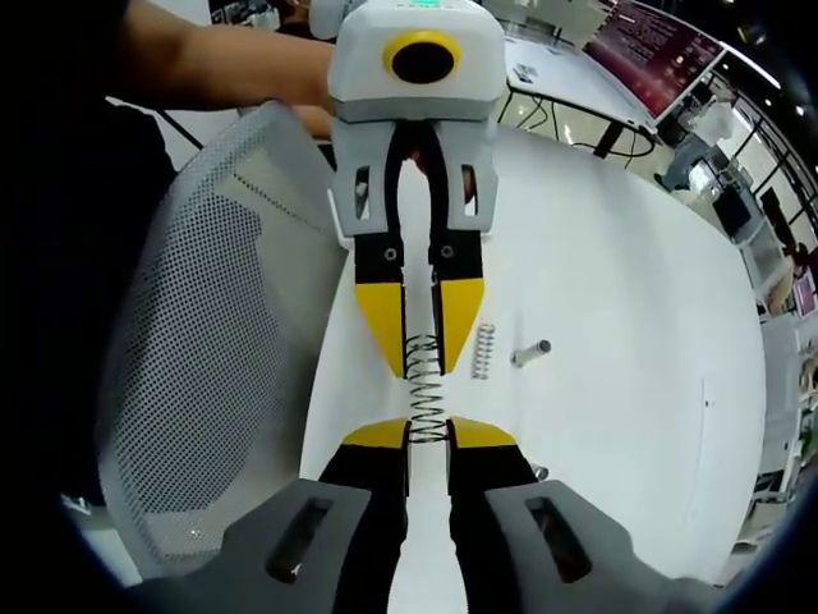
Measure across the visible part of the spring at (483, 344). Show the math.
True span: about 5.5 cm
Opposite edges: (478, 379), (487, 323)
Apparent span = sqrt((487 - 478)^2 + (379 - 323)^2) = 57 px
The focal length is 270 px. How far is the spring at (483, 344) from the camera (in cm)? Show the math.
Distance from the camera = focal length * true span / apparent span = 270 * 5.5 / 57 = 26.1 cm
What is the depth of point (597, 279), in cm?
29.3
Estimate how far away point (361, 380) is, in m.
0.235
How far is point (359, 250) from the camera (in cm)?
11.8
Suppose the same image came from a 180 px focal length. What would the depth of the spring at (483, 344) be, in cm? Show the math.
Distance from the camera = focal length * true span / apparent span = 180 * 5.5 / 57 = 17.4 cm
